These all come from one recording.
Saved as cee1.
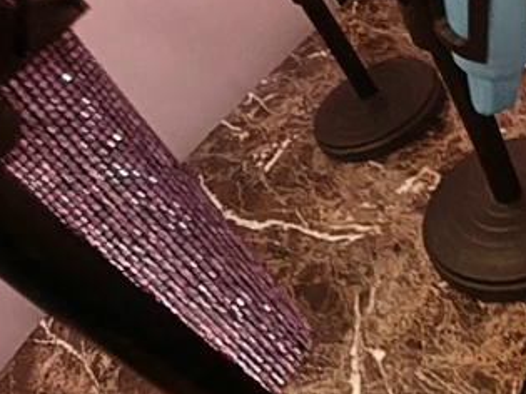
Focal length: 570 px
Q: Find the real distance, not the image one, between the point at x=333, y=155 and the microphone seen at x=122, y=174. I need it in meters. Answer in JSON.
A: {"result_m": 0.325}
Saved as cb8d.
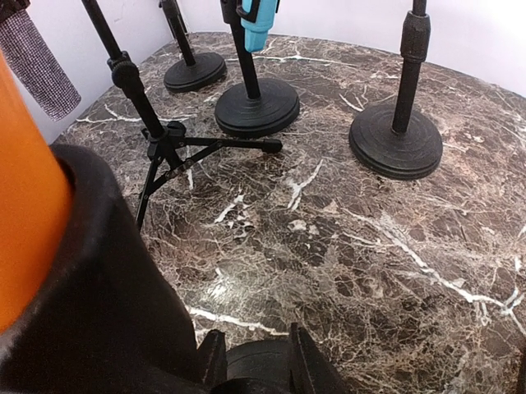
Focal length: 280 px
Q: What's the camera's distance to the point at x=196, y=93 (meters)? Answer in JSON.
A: {"result_m": 0.417}
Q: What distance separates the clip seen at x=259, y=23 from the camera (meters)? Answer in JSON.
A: {"result_m": 0.230}
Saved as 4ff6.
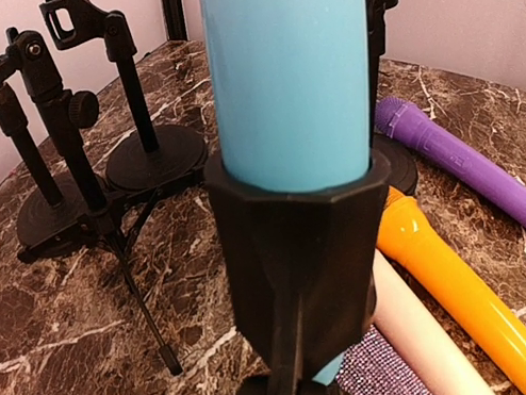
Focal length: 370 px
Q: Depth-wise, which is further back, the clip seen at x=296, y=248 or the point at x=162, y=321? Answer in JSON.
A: {"result": "point at x=162, y=321"}
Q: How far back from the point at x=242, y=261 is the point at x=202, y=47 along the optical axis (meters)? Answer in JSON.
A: {"result_m": 0.543}
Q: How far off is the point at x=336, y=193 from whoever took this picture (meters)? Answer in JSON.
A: {"result_m": 0.066}
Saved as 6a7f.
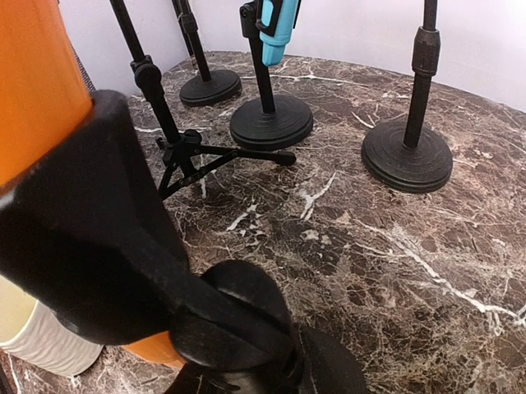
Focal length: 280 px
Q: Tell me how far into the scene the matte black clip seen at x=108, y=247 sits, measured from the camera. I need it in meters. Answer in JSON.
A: {"result_m": 0.037}
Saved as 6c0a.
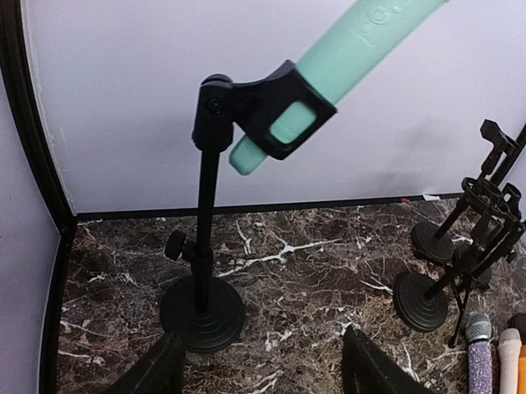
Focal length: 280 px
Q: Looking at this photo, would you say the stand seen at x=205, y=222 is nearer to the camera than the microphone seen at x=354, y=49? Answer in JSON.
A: {"result": false}
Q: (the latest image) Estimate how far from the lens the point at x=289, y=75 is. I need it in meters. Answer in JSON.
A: {"result_m": 0.137}
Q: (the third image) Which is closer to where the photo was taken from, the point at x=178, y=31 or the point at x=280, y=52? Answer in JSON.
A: {"result": "point at x=280, y=52"}
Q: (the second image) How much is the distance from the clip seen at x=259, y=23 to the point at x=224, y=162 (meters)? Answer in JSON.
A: {"result_m": 0.157}
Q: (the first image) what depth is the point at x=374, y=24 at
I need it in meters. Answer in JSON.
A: {"result_m": 0.573}
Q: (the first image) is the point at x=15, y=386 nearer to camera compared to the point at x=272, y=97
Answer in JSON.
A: {"result": true}
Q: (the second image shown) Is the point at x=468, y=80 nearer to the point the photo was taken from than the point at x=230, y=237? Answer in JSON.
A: {"result": false}
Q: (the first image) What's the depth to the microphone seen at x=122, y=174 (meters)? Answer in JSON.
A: {"result_m": 0.129}
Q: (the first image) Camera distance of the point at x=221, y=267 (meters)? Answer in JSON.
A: {"result_m": 0.143}
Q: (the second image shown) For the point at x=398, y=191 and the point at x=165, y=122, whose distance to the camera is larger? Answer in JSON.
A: {"result": "point at x=165, y=122"}
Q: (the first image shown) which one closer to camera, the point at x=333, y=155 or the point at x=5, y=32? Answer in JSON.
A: {"result": "point at x=5, y=32"}
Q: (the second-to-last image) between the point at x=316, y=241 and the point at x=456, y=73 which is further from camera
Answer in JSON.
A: {"result": "point at x=456, y=73"}
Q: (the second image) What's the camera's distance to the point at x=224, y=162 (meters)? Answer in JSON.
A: {"result_m": 0.317}
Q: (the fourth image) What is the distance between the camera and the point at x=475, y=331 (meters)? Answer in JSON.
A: {"result_m": 0.158}
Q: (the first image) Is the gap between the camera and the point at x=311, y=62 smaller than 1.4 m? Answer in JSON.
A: {"result": true}
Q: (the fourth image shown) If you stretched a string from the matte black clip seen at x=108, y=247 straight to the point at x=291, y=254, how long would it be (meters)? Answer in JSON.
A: {"result_m": 0.216}
